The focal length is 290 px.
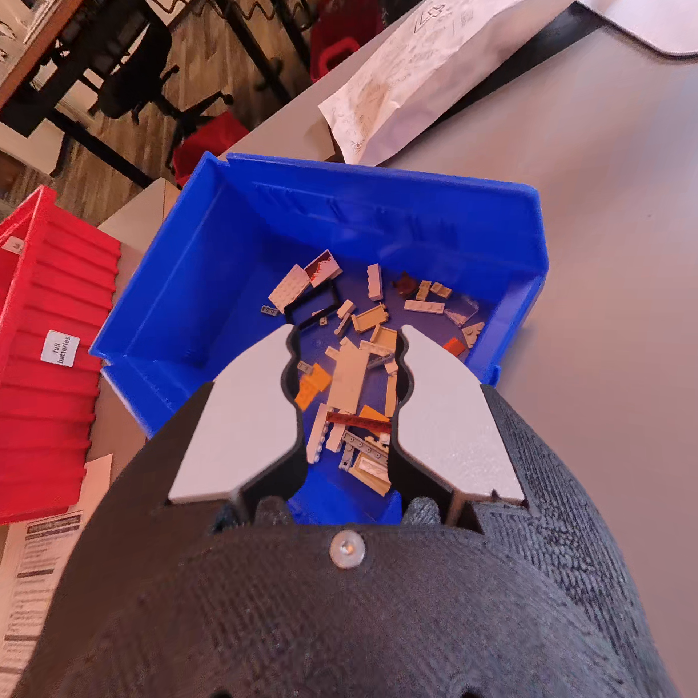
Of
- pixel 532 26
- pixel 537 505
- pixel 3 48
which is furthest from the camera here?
pixel 3 48

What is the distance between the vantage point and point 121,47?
1.63 meters

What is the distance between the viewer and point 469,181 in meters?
0.14

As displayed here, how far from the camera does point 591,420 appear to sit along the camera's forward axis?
177 mm

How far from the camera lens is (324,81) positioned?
1.283 ft

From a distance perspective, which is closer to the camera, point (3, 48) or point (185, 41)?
point (3, 48)

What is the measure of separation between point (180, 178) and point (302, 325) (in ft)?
5.87

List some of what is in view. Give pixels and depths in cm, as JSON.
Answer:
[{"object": "blue bin", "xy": [226, 241], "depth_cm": 30.9}, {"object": "orange plate", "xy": [311, 385], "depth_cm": 26.5}]

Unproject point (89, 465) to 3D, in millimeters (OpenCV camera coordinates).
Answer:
(-303, 137, 343)

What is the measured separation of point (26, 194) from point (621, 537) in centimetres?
618.3

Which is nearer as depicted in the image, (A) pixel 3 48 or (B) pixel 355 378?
(B) pixel 355 378

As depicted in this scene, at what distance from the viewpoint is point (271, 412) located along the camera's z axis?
82 millimetres

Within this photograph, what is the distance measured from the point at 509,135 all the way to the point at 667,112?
0.10 meters

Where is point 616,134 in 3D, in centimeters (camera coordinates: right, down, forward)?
(19.6, -15.7, 21.5)

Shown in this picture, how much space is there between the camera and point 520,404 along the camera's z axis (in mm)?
196

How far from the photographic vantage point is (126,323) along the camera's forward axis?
0.887ft

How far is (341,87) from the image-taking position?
0.35m

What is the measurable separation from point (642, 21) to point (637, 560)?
0.38 metres
